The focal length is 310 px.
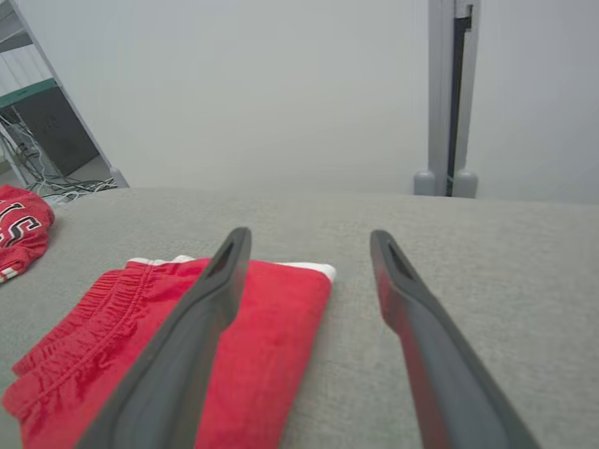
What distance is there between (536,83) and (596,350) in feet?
1.378

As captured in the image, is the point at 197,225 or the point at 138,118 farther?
the point at 138,118

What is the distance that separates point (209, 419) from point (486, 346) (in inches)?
5.90

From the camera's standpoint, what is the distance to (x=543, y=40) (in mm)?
379

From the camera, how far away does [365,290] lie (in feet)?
0.716

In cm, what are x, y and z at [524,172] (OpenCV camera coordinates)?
(38.3, -8.9, 49.2)

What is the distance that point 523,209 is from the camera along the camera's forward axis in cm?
25.9

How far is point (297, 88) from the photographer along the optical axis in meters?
0.572

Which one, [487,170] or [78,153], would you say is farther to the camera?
[78,153]

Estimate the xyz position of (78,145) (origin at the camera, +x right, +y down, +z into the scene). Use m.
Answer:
(-1.375, -0.492, 1.919)

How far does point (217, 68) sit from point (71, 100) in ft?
1.870

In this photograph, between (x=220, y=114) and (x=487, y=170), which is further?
(x=220, y=114)

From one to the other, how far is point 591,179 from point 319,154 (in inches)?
18.66

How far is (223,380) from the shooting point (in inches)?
5.85

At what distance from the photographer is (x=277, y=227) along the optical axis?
1.024 ft

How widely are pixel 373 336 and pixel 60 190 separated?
205.5cm

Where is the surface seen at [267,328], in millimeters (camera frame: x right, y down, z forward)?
(-18, 57, 168)

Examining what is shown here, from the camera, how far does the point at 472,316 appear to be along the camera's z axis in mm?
183

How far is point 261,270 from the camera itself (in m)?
0.206

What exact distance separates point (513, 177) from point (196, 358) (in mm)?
600

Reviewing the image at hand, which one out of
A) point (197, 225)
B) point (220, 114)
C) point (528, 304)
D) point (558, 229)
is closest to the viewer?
point (528, 304)

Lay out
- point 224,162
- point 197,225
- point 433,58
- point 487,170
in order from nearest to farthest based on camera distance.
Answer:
point 197,225 < point 433,58 < point 487,170 < point 224,162

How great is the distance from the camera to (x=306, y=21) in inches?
19.45
